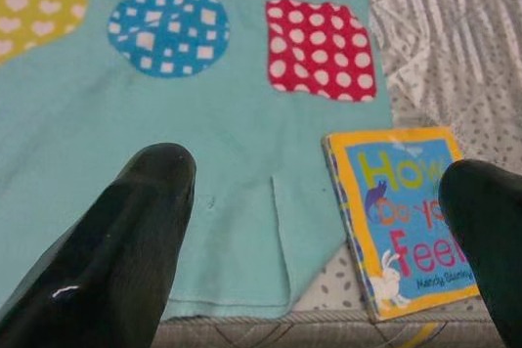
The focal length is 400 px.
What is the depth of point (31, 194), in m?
0.332
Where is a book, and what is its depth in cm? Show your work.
Location: (406, 216)
Endpoints: (387, 131), (434, 307)
Size in pixels = sqrt((434 - 387)**2 + (307 - 131)**2) = 182 px
True size ~ 18.8 cm
Distance from the camera = focal length * true size / size in pixels = 400 * 18.8 / 182 = 41.3 cm
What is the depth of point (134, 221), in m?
0.066
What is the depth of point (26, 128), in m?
0.355
